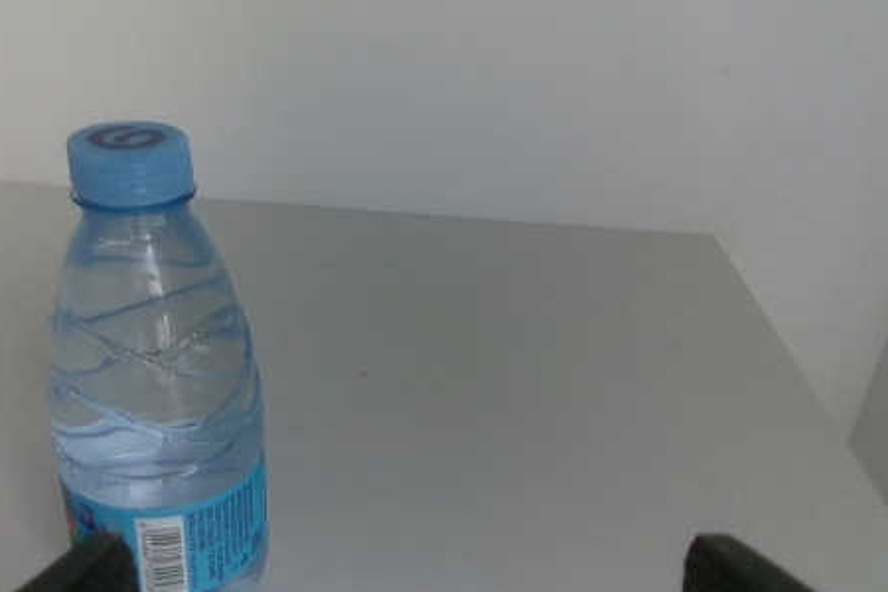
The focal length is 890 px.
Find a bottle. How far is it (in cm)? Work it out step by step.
Pixel: (154, 383)
Edge pixels: (48, 393), (255, 365)
Size in the image = √((255 - 48)² + (393 - 365)²) = 209 px
True size ≈ 6.1 cm
Distance from the camera = focal length × true size / size in the image = 890 × 6.1 / 209 = 26.0 cm
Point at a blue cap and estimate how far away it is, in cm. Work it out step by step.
Pixel: (127, 156)
Edge pixels: (70, 164), (190, 164)
Size in the image = 190 - 70 = 120 px
True size ≈ 2.9 cm
Distance from the camera = focal length × true size / size in the image = 890 × 2.9 / 120 = 21.5 cm
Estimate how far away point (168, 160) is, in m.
0.222
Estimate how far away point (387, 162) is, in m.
0.628
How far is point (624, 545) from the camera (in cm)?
35.4
